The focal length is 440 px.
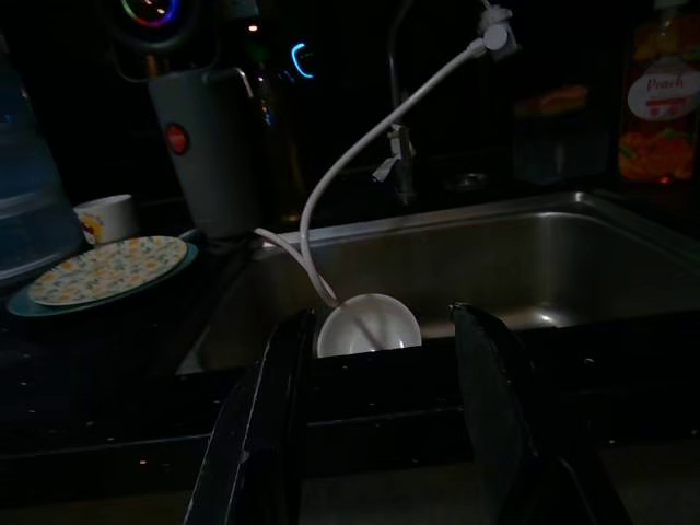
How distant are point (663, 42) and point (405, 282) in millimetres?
453

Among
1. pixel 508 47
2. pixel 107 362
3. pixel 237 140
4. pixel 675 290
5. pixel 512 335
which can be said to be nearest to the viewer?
pixel 512 335

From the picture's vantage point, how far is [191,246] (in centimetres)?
58.6

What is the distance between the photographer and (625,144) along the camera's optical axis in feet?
1.953

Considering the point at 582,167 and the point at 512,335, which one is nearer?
the point at 512,335

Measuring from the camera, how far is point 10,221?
622 millimetres

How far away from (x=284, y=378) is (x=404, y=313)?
56.4 cm

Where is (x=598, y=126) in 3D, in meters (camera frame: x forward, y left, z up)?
(0.650, -0.377, 0.186)

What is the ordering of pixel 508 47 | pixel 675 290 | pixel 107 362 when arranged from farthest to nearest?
pixel 508 47 > pixel 675 290 > pixel 107 362

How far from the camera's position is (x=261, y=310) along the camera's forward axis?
0.631 metres

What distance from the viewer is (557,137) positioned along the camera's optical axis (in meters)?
0.644

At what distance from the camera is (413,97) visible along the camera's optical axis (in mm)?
567

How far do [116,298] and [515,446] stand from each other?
0.494 metres

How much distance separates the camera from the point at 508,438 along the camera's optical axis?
0.072 meters

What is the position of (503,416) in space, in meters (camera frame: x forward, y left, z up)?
(0.075, -0.027, -0.029)

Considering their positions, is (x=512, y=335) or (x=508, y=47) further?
(x=508, y=47)

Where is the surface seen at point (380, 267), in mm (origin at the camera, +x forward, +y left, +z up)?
(686, -52, -26)

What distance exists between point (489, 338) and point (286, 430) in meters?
0.044

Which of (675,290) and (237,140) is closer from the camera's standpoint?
(675,290)

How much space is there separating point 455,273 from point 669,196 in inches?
11.54

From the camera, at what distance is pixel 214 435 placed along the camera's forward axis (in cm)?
6.7

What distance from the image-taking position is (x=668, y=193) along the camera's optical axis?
0.550 metres

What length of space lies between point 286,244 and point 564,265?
41.4 centimetres
